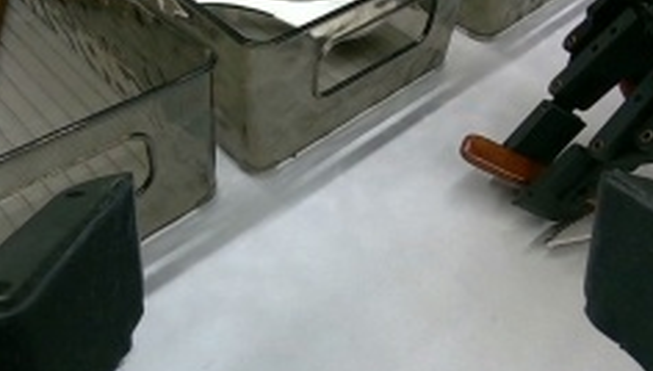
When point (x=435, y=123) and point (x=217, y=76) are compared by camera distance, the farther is point (x=435, y=123).
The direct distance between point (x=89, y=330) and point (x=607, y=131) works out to 0.216m.
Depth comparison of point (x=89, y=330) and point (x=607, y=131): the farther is point (x=607, y=131).
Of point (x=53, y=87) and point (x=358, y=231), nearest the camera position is point (x=358, y=231).
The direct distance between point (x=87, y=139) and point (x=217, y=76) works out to 0.075m.
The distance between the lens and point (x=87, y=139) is 0.196m.
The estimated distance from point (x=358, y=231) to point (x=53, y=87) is 0.179m.
